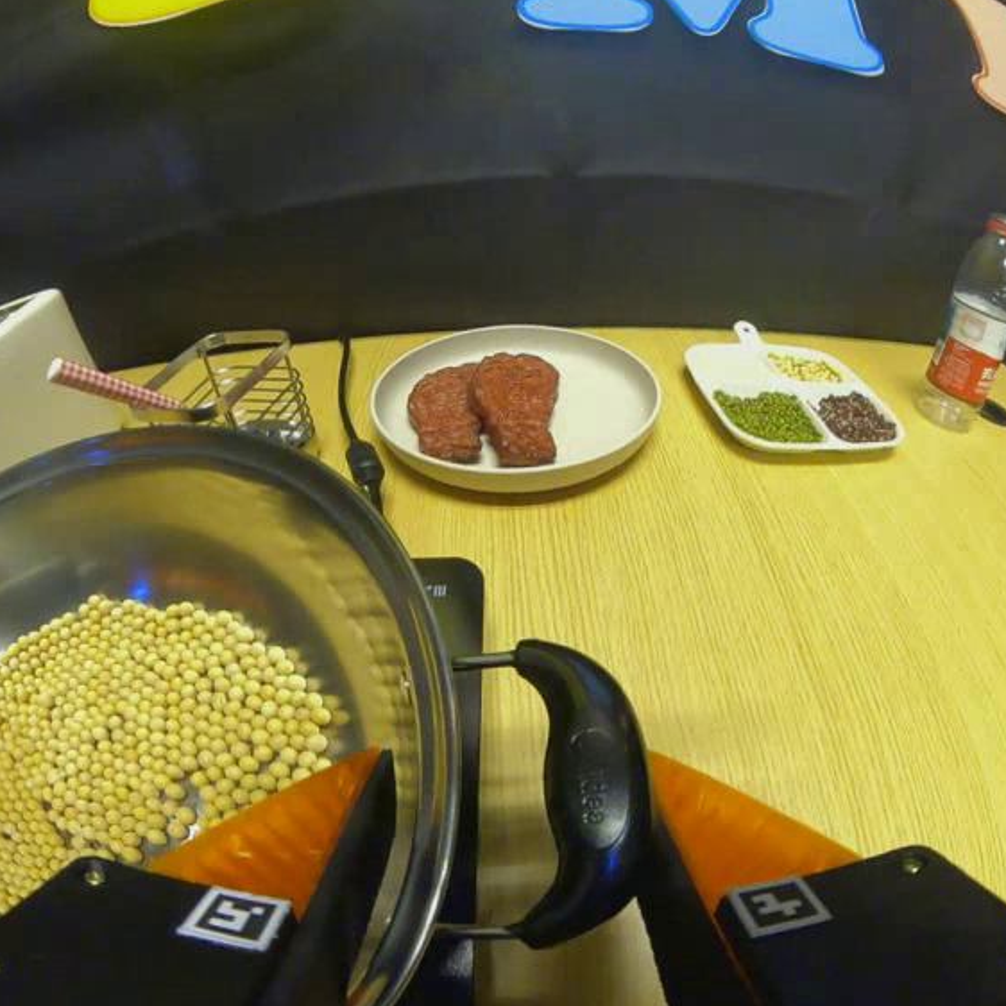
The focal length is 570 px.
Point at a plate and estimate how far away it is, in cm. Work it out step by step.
Pixel: (604, 412)
Opposite edges: (371, 409), (657, 409)
Size in the image = 657 - 371 = 286 px
Actual size ~ 19.9 cm
Depth = focal length * actual size / size in the image = 570 * 19.9 / 286 = 39.7 cm
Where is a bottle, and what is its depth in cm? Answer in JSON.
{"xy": [954, 385], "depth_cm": 34.2}
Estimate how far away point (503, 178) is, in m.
0.394
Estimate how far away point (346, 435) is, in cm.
39.5
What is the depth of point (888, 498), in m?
0.318
